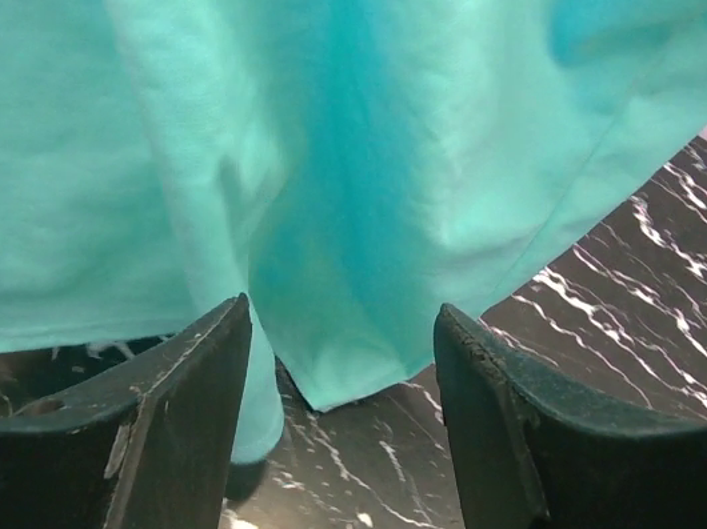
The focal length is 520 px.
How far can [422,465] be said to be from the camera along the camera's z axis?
0.344m

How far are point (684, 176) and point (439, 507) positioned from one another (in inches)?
20.18

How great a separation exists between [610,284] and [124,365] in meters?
0.476

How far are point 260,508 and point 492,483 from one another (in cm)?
25.2

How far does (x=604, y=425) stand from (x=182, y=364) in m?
0.070

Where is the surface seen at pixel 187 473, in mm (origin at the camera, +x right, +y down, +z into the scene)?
(-30, 38, 96)

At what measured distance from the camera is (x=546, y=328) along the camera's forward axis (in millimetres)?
434

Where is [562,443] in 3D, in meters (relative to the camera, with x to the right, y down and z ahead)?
(0.025, 0.021, 0.063)

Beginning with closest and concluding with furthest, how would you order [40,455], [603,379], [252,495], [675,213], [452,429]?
[40,455], [452,429], [252,495], [603,379], [675,213]

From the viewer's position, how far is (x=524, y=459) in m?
0.075

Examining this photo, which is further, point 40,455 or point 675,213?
point 675,213

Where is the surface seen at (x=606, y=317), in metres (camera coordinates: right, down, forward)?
(0.220, 0.046, 0.457)

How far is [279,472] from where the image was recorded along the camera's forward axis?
32.1cm

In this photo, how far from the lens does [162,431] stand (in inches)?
3.25

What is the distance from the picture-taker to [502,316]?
0.432 metres

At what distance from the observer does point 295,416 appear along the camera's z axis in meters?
0.343

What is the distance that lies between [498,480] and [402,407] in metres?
0.284

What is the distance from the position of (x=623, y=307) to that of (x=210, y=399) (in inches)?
17.69

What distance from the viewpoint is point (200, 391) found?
0.103 meters

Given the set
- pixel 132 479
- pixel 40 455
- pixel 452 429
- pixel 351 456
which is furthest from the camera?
pixel 351 456

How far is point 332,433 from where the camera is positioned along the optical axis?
1.123ft

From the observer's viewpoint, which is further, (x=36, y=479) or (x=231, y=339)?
(x=231, y=339)
